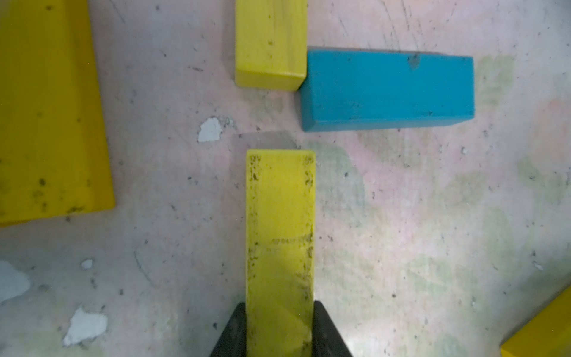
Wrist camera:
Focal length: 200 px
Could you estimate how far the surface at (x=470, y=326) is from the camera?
approximately 12.6 cm

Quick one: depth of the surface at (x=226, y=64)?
approximately 8.9 cm

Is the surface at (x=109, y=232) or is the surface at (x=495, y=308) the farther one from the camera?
the surface at (x=495, y=308)

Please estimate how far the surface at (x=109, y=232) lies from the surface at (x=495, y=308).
approximately 22.3 cm

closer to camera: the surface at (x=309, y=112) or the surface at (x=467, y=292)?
the surface at (x=309, y=112)

